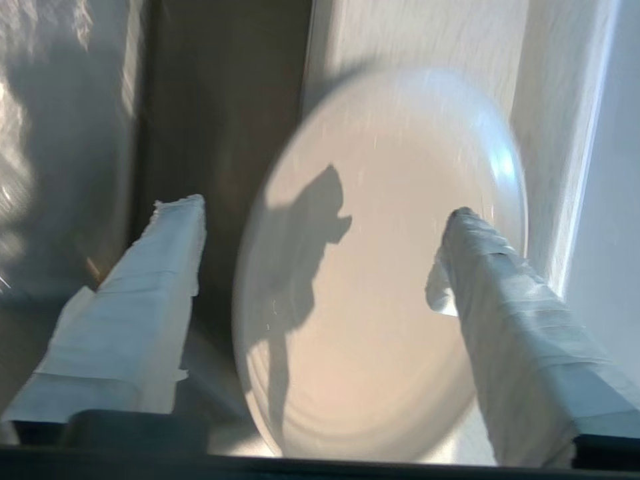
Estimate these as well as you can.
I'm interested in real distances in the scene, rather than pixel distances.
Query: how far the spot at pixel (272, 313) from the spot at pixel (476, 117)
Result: around 15.3 cm
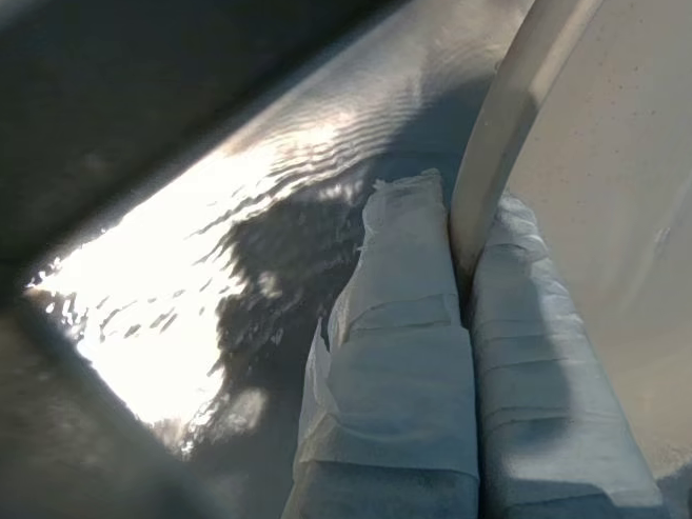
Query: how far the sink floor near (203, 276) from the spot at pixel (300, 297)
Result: around 5.6 cm
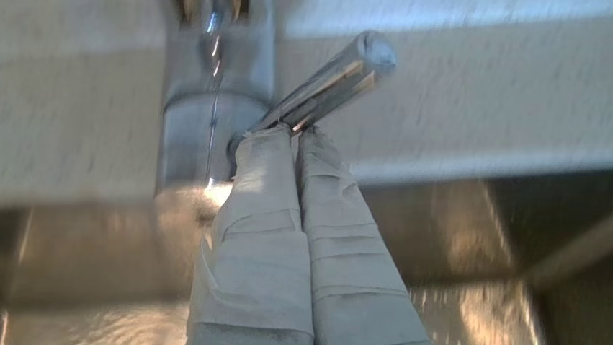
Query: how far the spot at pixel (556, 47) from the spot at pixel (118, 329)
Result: around 38.9 cm
